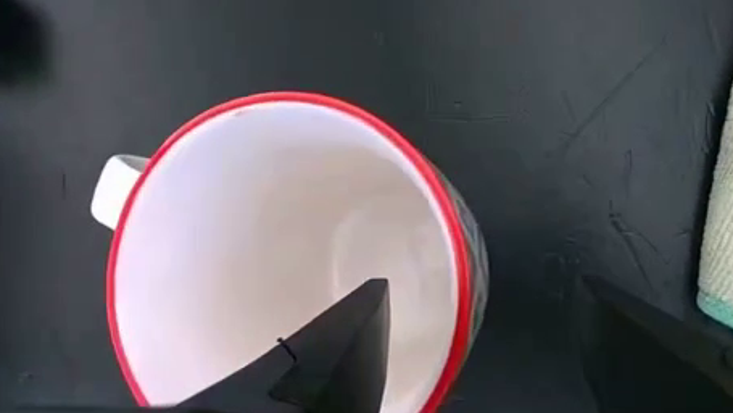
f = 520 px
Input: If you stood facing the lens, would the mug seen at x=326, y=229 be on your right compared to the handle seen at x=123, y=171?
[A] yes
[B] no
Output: B
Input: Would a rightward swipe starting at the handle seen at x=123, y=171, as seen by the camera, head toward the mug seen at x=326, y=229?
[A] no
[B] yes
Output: B
